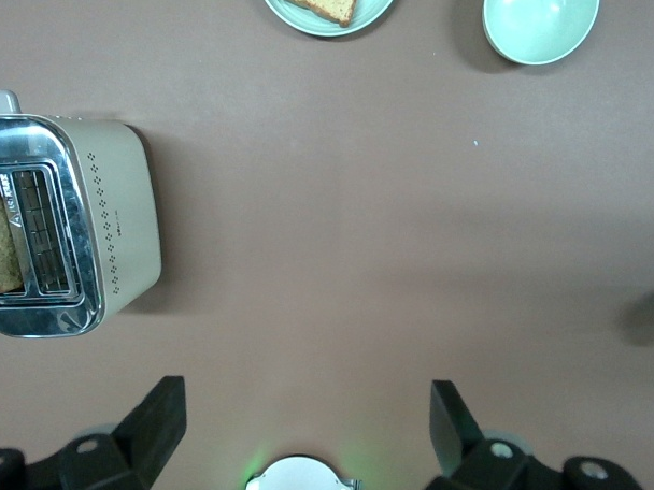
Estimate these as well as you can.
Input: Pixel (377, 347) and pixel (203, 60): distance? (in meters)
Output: Straight line: 0.494 m.
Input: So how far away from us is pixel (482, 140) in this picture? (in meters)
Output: 0.579 m.
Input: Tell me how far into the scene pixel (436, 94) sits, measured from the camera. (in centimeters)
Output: Approximately 56.8 cm.
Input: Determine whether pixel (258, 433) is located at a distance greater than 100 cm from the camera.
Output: Nope.
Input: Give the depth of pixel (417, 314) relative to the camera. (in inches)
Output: That's 25.4 in.
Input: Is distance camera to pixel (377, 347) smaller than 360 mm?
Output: Nope.
